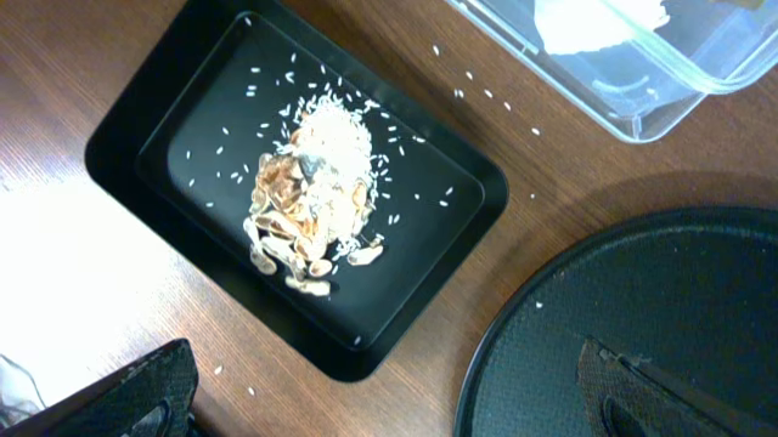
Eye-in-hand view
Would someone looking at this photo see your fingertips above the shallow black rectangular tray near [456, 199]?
No.
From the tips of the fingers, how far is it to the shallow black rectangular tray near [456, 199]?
221 mm, roughly.
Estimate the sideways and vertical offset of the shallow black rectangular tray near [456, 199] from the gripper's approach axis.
Move the gripper 51 mm right and 48 mm down.
